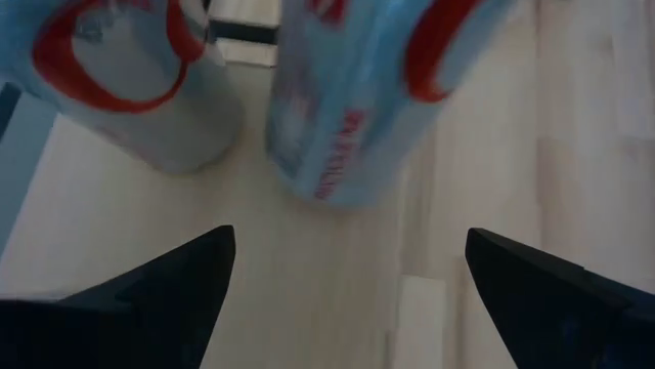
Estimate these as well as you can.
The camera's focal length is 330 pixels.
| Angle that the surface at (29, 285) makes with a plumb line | 90 deg |
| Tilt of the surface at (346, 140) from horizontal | 77 deg |
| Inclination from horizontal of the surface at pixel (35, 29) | 68 deg |
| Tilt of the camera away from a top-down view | 15 deg |
